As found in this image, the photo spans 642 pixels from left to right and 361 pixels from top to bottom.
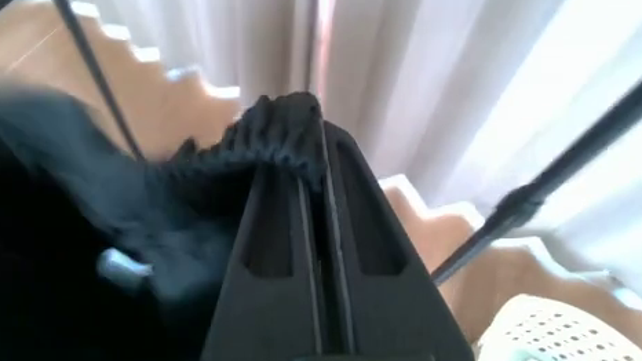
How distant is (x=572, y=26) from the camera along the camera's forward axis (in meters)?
0.754

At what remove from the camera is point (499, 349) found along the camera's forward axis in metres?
1.181

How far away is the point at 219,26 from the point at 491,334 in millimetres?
988

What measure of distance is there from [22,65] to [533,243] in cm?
180.3

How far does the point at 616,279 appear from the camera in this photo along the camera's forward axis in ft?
4.287

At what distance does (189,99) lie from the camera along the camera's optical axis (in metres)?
1.517

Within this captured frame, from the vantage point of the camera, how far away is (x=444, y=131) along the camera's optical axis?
3.738ft

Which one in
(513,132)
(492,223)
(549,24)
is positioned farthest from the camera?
(513,132)

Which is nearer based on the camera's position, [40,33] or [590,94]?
[590,94]

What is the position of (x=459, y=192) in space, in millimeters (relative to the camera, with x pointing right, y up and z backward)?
(384, -31, -1306)

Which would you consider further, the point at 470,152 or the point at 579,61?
the point at 470,152

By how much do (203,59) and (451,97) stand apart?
75.8 cm

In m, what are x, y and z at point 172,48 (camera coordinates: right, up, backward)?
(-0.495, 0.441, -1.441)

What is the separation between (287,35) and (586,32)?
63.3 centimetres

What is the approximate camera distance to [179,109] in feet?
4.906

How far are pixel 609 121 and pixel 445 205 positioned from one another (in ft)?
3.455

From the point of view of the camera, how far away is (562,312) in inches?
38.75

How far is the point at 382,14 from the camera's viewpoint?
0.947m

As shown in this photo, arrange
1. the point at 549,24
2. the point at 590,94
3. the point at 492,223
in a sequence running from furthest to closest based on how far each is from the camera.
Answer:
the point at 590,94
the point at 549,24
the point at 492,223

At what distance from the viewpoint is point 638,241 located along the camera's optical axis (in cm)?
109.3

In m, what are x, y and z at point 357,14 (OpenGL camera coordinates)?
(0.076, 0.348, -0.935)

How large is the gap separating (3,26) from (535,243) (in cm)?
200.4
